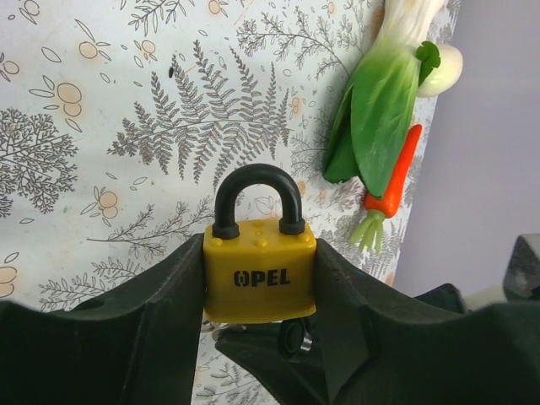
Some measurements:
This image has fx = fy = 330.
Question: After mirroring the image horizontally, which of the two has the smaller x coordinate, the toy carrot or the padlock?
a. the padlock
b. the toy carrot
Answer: b. the toy carrot

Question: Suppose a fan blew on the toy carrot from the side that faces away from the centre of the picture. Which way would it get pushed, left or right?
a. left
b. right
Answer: a. left

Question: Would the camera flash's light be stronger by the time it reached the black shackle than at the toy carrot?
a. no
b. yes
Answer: b. yes

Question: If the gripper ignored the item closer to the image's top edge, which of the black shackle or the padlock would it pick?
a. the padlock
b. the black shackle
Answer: a. the padlock

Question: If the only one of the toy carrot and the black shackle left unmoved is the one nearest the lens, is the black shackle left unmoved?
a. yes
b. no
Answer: a. yes

